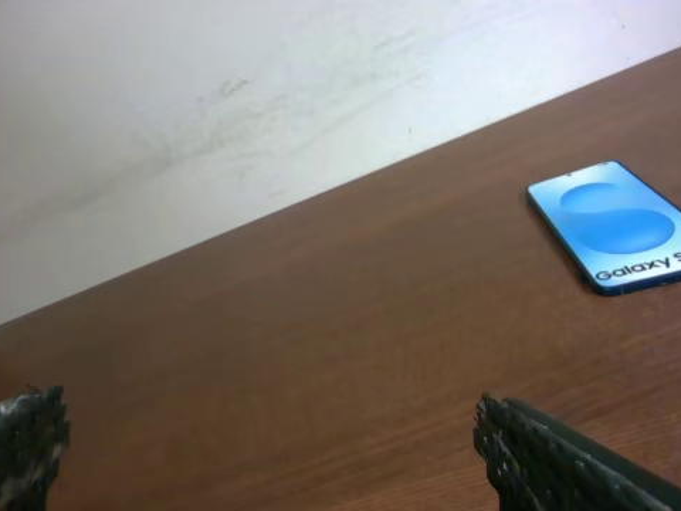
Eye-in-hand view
**Question:** What is the current distance between the fingertips and the phone? Reply in plain English.
**Answer:** 329 millimeters in a straight line.

